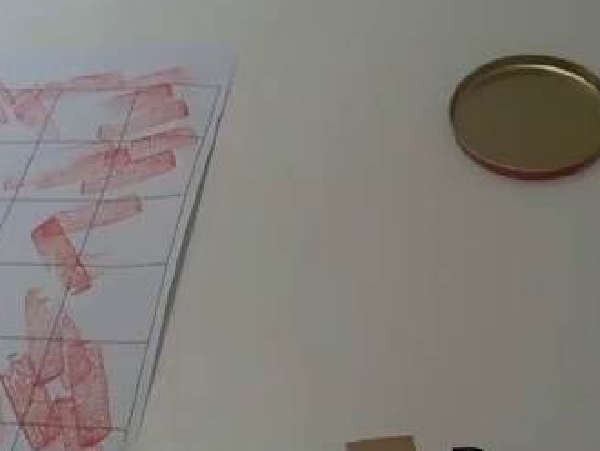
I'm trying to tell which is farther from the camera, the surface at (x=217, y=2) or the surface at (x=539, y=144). It would be the surface at (x=217, y=2).
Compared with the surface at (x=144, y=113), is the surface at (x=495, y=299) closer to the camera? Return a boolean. true
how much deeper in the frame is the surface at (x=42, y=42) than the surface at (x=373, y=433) It's 150mm deeper.
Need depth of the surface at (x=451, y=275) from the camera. Looks like 251mm.
